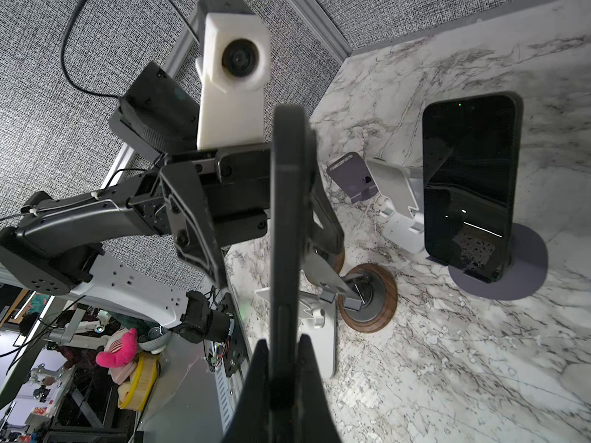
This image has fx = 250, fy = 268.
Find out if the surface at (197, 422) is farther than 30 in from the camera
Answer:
No.
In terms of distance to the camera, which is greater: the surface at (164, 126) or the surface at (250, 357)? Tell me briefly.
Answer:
the surface at (250, 357)
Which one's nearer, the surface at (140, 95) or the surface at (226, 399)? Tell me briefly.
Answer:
Should be the surface at (140, 95).
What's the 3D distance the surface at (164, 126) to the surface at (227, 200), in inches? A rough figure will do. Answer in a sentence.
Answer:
It's about 4 in.
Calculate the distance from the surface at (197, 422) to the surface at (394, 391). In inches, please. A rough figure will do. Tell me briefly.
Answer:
19 in or so.
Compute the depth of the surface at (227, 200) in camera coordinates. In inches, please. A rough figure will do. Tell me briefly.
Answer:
Approximately 7 in.
